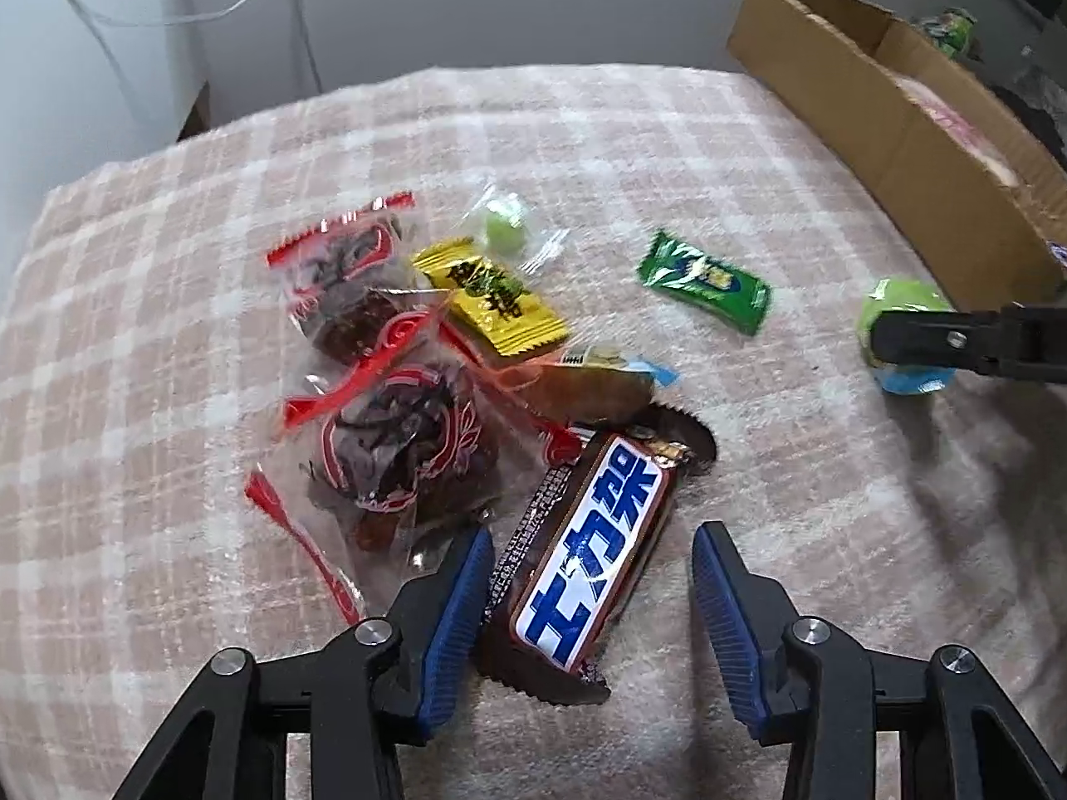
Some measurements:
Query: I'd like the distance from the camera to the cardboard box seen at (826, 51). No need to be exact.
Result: Looks like 0.20m.
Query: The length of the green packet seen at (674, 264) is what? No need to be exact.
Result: 0.05m end to end.
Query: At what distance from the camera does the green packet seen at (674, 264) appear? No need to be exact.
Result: It's 0.17m away.
